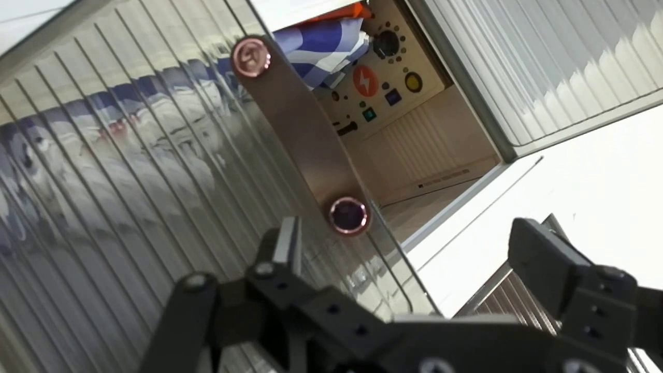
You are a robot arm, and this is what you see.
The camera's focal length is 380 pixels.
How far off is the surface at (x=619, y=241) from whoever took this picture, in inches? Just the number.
16.8
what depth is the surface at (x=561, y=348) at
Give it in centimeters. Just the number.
7.7
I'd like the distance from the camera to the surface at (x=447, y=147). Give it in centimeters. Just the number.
46.5
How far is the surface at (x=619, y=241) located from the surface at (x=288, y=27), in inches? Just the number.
16.6
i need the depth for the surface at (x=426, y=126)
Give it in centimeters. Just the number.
46.5
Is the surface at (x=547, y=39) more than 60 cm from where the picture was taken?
Nope.
